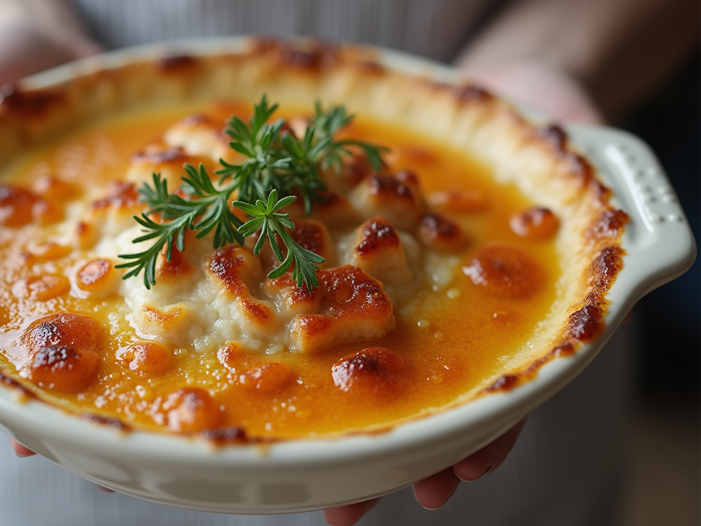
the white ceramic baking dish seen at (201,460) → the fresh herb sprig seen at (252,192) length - 4.3 inches
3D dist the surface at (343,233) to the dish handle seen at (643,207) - 4.4 inches
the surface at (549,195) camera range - 19.3 inches
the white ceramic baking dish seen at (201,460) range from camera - 14.4 inches
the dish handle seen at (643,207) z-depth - 17.8 inches
